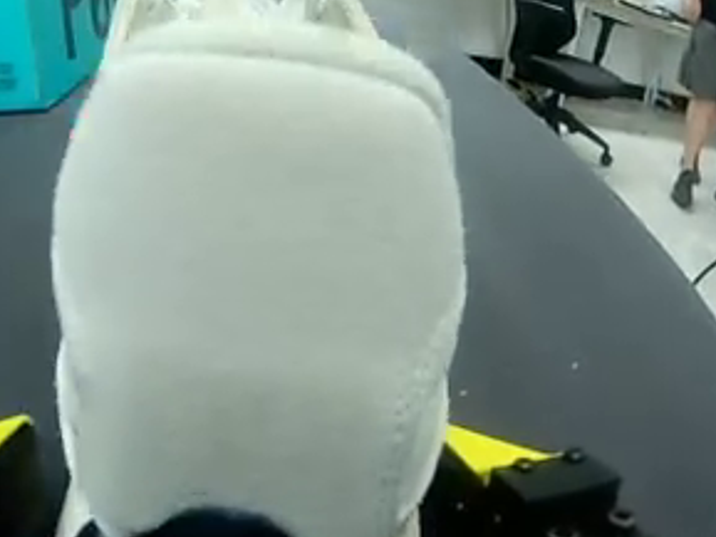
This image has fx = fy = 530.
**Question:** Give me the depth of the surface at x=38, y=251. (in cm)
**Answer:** Approx. 19.7 centimetres.

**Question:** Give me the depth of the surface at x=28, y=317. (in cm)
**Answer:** Approx. 16.6 centimetres.

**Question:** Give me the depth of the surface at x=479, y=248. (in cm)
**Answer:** Approx. 24.6 centimetres.

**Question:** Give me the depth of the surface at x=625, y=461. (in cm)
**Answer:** Approx. 15.7 centimetres.

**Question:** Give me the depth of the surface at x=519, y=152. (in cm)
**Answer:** Approx. 35.5 centimetres.

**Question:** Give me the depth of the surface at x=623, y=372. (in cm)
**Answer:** Approx. 19.2 centimetres.

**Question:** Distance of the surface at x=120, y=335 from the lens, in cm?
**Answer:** Approx. 5.1 centimetres.

